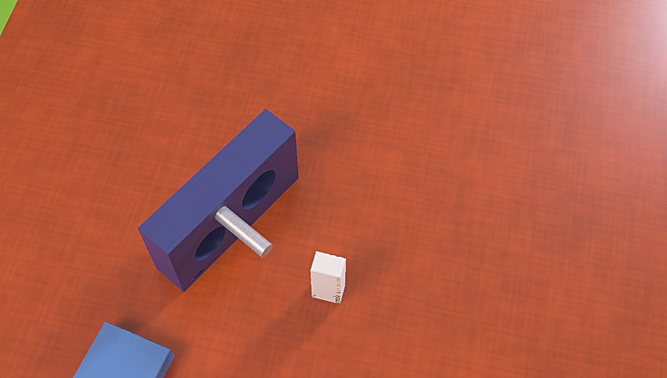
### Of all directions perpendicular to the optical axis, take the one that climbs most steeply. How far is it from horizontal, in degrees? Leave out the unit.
28

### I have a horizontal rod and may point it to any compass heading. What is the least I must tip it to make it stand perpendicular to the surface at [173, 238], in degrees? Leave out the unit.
90

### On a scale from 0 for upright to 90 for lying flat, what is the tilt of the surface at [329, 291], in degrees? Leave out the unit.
0

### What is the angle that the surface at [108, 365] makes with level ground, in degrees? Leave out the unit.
0

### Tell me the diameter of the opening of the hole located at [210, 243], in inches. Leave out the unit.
1.5

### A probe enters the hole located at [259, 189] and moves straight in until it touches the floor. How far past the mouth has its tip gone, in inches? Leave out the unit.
0.6

